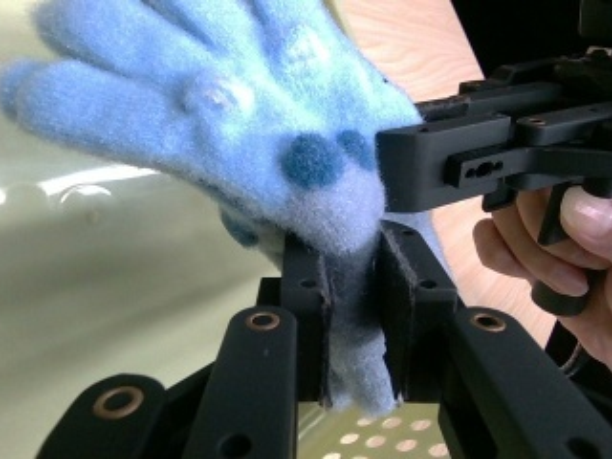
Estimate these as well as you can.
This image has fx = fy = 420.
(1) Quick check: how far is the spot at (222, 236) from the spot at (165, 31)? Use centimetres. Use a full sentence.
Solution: From the spot at (222, 236) to the spot at (165, 31) it is 13.4 cm.
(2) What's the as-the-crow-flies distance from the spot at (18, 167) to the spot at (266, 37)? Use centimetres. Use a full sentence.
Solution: Measured in 3D, the distance from the spot at (18, 167) to the spot at (266, 37) is 12.0 cm.
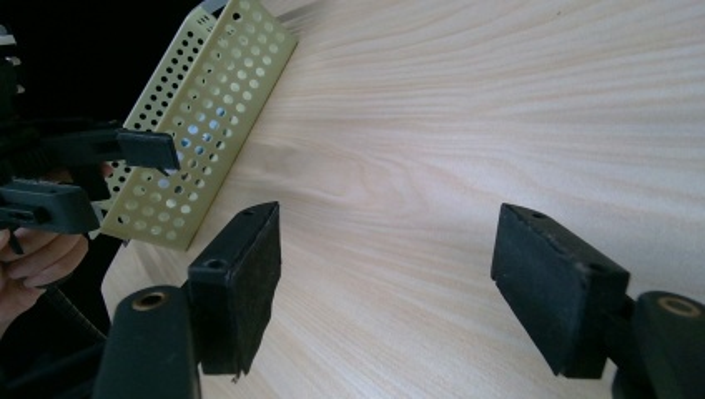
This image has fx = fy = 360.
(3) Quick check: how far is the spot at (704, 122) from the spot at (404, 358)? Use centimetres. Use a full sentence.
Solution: From the spot at (704, 122) to the spot at (404, 358) it is 14.3 cm.
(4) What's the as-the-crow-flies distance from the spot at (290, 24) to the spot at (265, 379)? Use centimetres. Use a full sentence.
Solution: Measured in 3D, the distance from the spot at (290, 24) to the spot at (265, 379) is 41.3 cm.
